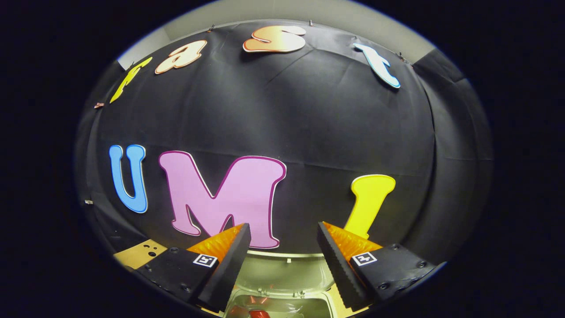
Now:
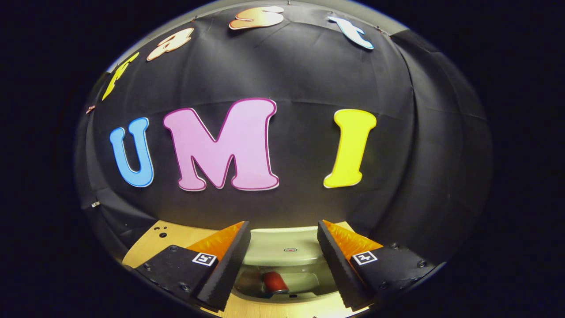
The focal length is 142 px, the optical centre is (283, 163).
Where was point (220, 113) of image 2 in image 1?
[221, 167]
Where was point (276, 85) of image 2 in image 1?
[289, 140]
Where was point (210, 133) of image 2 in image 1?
[208, 188]
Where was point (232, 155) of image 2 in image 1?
[230, 215]
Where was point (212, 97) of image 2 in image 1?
[213, 144]
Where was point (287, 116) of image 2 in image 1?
[297, 181]
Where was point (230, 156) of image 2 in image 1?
[228, 215]
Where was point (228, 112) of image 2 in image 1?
[229, 169]
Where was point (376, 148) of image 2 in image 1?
[389, 211]
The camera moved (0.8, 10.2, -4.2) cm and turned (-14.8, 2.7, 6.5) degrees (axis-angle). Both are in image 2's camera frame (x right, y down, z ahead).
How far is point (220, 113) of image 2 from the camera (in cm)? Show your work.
Same point in image 1: (221, 167)
Lens distortion: too large to triangulate
Depth ~ 33.6 cm
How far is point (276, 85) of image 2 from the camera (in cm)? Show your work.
Same point in image 1: (289, 140)
Lens distortion: too large to triangulate
Depth ~ 32.7 cm
